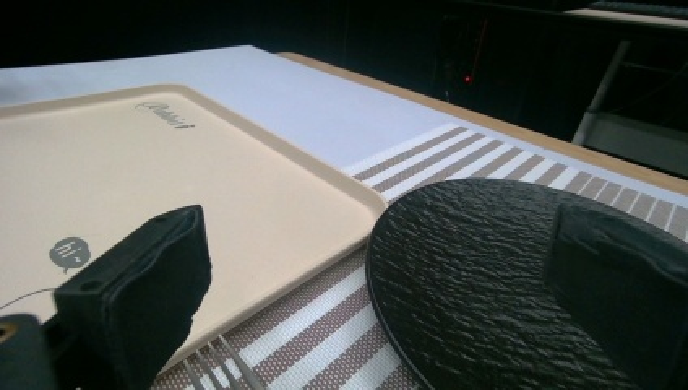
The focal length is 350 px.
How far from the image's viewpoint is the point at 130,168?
294 mm

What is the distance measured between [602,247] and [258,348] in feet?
0.50

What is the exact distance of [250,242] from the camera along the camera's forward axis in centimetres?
22.8

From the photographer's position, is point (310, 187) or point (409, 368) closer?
point (409, 368)

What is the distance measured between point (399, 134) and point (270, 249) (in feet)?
0.75

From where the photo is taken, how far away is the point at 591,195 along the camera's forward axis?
30.9cm

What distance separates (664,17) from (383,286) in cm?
125.1

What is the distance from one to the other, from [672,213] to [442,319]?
258mm

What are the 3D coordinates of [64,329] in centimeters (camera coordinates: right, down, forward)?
(-4.5, 2.2, 5.6)

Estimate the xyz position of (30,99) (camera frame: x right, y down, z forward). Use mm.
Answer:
(-362, -109, 404)

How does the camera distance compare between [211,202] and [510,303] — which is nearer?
[510,303]

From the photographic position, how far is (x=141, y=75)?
1.678ft

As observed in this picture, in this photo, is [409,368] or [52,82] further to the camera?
[52,82]

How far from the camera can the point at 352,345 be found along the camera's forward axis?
6.86 inches

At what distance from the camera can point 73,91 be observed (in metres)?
0.44

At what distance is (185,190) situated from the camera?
0.893 ft

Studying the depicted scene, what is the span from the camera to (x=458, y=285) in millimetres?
198
